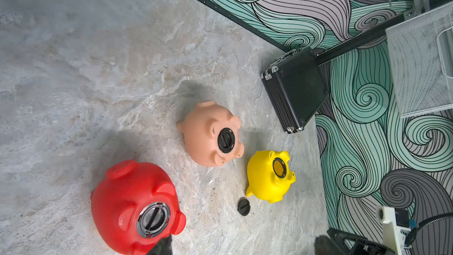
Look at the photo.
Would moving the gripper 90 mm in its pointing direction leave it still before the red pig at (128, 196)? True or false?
True.
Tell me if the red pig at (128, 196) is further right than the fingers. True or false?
False.
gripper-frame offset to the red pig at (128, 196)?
138 mm left, 77 mm down, 111 mm forward.
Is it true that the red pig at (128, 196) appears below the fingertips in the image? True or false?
False.
